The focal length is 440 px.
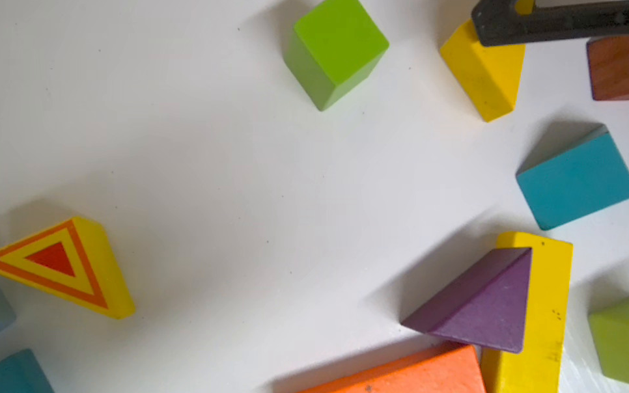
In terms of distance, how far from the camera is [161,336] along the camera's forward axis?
180mm

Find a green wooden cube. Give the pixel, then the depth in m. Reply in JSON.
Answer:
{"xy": [335, 46], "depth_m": 0.179}

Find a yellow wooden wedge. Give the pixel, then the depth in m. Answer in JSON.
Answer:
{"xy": [481, 79], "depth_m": 0.207}

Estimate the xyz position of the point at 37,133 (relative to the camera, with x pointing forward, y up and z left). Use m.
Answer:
(0.181, 0.025, 0.118)

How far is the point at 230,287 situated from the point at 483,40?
0.147 metres

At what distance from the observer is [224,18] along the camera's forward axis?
203mm

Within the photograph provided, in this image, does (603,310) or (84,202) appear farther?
(603,310)

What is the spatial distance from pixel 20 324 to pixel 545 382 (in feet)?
0.735

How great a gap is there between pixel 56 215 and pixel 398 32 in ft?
0.572

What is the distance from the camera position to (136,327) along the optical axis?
0.178 meters

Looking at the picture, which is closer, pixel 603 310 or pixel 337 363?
pixel 337 363

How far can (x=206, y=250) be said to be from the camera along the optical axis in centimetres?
18.8

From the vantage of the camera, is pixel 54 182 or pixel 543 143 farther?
pixel 543 143

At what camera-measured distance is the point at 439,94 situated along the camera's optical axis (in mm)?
218

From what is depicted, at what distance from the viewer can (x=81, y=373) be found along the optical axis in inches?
6.76

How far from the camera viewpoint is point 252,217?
0.193m

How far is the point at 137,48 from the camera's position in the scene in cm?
19.4

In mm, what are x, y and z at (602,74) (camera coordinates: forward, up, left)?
(231, 57, -145)

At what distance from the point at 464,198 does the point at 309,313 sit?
90 mm
